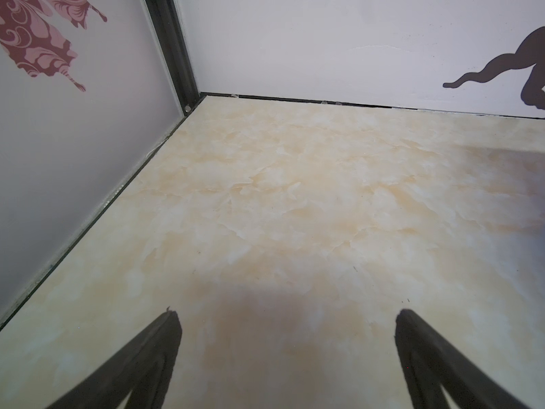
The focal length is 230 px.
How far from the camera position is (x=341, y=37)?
1.143 feet

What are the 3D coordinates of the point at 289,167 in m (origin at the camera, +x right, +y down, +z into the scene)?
(0.023, -0.044, 0.286)

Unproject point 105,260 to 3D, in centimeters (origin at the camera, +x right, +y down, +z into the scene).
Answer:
(-15.0, 4.7, 21.7)

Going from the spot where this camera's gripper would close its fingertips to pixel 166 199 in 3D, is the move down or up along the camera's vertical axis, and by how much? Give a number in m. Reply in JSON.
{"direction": "up", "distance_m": 0.054}

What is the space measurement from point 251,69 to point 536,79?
1.504 ft

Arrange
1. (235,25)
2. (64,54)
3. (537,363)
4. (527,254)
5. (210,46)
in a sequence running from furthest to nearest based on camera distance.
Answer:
(210,46) > (235,25) > (64,54) > (527,254) > (537,363)

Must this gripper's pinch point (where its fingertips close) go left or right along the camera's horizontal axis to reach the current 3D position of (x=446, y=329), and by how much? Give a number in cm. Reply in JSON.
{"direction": "right", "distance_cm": 12.2}

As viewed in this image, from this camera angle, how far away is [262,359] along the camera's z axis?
160 millimetres

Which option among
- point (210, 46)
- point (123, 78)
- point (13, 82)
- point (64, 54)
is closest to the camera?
point (13, 82)

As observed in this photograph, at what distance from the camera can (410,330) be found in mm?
84

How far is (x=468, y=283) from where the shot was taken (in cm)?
18.1

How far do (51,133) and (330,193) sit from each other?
0.308 metres

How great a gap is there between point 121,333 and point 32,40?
0.909 feet

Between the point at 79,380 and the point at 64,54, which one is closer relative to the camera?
the point at 79,380

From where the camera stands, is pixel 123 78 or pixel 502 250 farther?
pixel 123 78

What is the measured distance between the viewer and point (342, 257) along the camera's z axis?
0.666 feet

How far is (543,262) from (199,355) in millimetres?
290

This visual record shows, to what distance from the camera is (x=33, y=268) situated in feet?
0.813

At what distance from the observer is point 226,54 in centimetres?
40.2

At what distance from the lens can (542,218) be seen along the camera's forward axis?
0.700ft

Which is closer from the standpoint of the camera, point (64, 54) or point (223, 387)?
point (223, 387)

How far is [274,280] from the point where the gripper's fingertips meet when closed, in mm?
99

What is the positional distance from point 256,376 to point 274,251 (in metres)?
0.088

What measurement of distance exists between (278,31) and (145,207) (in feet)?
1.054

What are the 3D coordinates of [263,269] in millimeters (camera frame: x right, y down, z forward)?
(-7, 52, 201)

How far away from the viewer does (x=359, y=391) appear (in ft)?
0.476

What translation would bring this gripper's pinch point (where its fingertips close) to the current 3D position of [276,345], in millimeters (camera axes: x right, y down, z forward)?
(-1, 45, 69)
